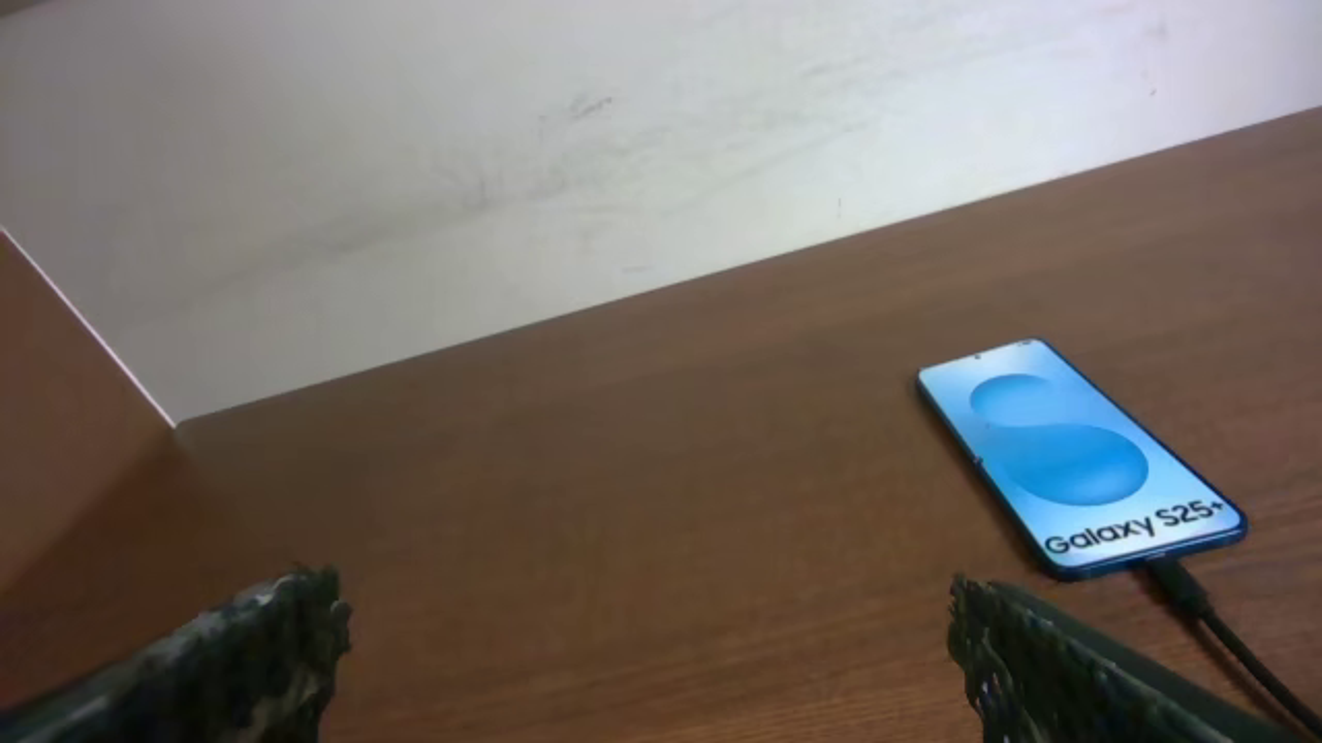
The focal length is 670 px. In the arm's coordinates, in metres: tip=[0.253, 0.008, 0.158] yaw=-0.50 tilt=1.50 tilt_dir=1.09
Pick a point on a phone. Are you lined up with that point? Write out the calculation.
Phone: at (1112, 506)
Spot straight below the gripper: below the image
Offset right in the image ≈ 0.149 m
Offset up in the image ≈ 0.146 m
Image right, in the arm's axes = (cos(yaw), sin(yaw)) = (cos(-0.50), sin(-0.50)) = (0.878, -0.479)
Image up, in the arm's axes = (-sin(yaw), cos(yaw)) = (0.479, 0.878)
Move = offset right × image right + offset up × image up = 0.149 × (0.878, -0.479) + 0.146 × (0.479, 0.878) = (0.201, 0.057) m
New position = tip + move = (0.253, 0.008) + (0.201, 0.057) = (0.454, 0.065) m
Distance to move = √(0.201² + 0.057²) = 0.209 m
Lined up (within 0.02 m)? 0.209 ≥ 0.02, so no
